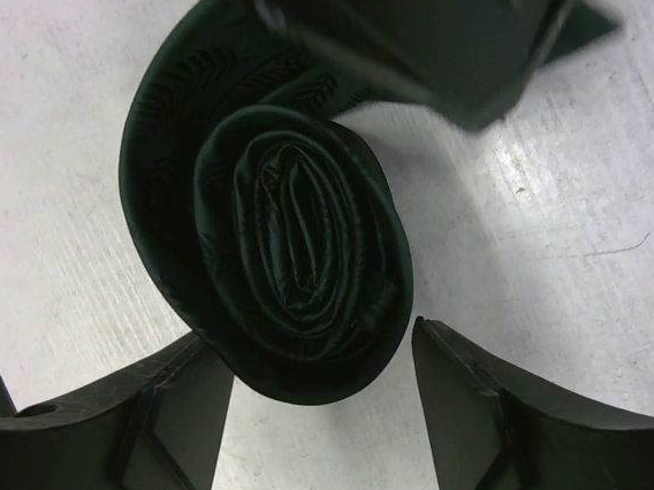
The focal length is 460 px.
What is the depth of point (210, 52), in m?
0.110
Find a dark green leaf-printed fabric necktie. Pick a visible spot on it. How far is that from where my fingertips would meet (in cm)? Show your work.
Where the fingertips would meet: at (315, 322), depth ≈ 14.9 cm
Dark green leaf-printed fabric necktie: at (264, 223), depth ≈ 13.6 cm
Ahead = object depth - fingertip depth = 13.6 - 14.9 = -1.3 cm
Right of the fingertips ≈ -1.5 cm
Down from the fingertips ≈ -3.1 cm
Total distance = √(ahead² + right² + down²) = √((-1.3)² + (-1.5)² + (-3.1)²) = 3.7 cm
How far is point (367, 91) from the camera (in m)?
0.164
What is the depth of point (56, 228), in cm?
21.6
